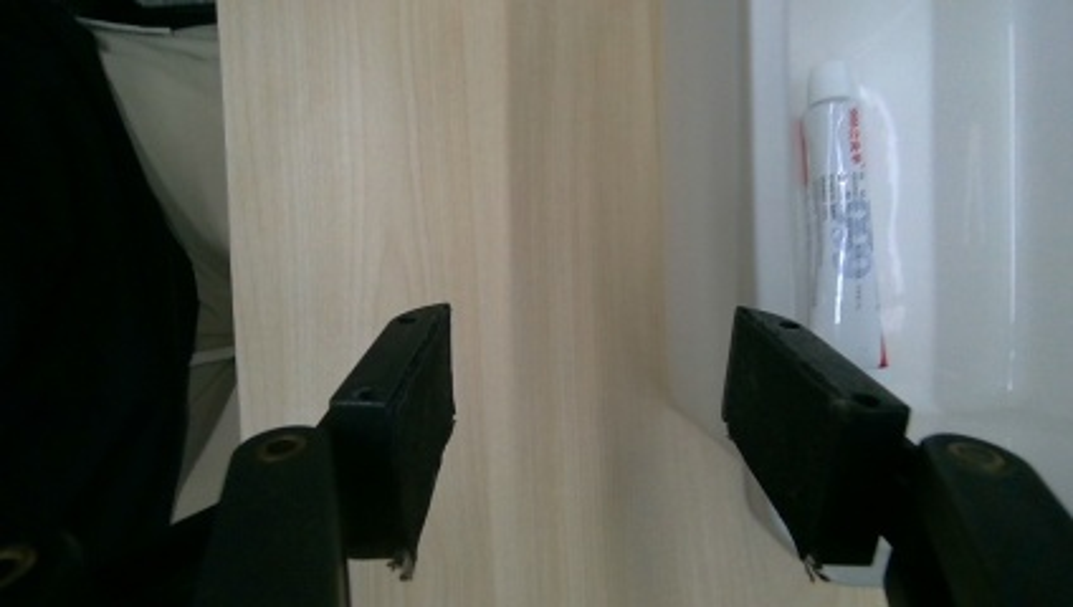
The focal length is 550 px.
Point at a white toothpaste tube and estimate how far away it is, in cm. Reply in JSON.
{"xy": [843, 317], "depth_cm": 22.8}
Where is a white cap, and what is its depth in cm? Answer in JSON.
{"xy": [828, 79], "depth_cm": 23.7}
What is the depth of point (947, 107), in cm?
24.1
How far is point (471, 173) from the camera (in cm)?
23.7
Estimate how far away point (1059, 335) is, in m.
0.24
